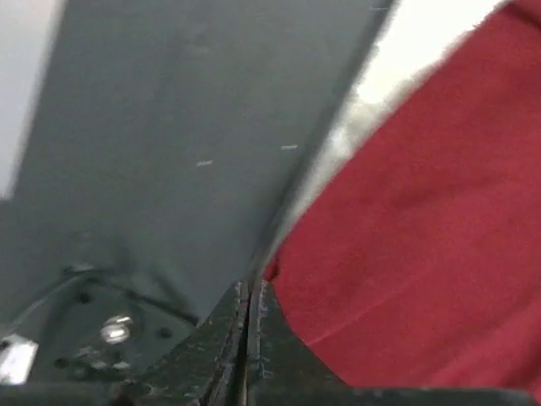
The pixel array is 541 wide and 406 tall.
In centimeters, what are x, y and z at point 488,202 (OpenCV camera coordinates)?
(9.2, 0.0, 22.0)

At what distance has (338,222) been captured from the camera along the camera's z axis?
0.750ft

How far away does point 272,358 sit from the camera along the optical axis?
0.087m

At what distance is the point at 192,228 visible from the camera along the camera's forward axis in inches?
9.20

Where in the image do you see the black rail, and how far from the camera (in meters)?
(194,110), 0.218 meters

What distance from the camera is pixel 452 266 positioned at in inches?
9.05

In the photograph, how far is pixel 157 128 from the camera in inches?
8.70

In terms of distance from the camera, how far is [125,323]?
245mm

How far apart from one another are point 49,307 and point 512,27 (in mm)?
234

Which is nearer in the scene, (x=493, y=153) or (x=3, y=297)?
(x=493, y=153)

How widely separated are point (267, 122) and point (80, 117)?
7.9 cm

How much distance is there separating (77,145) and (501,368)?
0.716 ft

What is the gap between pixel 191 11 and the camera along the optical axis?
20.6 centimetres

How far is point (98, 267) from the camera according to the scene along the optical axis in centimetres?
24.2

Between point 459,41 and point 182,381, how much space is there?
0.178 m

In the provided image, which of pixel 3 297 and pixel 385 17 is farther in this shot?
pixel 3 297

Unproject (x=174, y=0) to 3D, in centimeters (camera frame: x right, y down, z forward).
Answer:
(-3.7, -7.8, 20.5)
